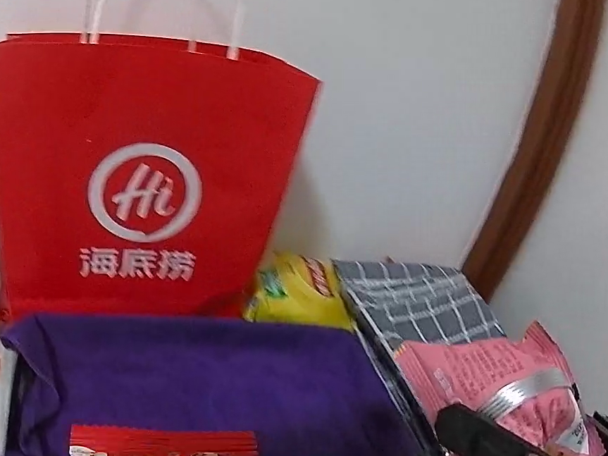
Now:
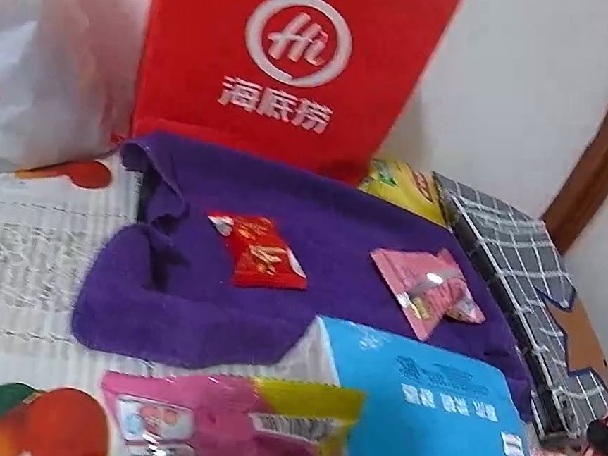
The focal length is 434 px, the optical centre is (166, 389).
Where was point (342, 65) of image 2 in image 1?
[196, 204]
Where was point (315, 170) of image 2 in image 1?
[193, 312]
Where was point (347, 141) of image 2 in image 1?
[219, 277]
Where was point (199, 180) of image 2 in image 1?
[77, 354]
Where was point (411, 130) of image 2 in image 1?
[302, 212]
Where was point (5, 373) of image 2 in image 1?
out of view
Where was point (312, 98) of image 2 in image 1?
[172, 248]
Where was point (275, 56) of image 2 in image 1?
[123, 217]
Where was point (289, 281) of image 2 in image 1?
out of view
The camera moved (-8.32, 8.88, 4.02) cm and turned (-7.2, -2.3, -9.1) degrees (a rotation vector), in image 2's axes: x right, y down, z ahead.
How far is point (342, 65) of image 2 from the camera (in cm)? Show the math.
Same point in image 1: (196, 204)
Lens distortion: too large to triangulate
Depth by eye ≈ 25.9 cm
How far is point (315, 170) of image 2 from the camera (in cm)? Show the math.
Same point in image 1: (193, 312)
Lens distortion: too large to triangulate
Depth by eye ≈ 35.0 cm
